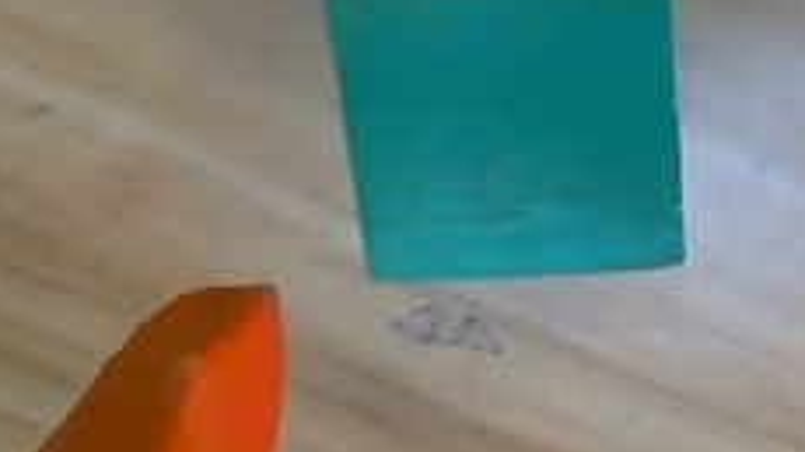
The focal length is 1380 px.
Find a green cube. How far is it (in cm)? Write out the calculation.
Position in the image: (505, 82)
Edges: (339, 95), (678, 73)
Size in the image = sqrt((678 - 339)**2 + (95 - 73)**2) = 340 px
True size ~ 4.1 cm
Distance = focal length * true size / size in the image = 1380 * 4.1 / 340 = 16.6 cm
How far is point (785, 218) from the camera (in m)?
0.213
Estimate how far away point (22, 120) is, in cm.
21.0
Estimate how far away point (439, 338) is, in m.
0.224
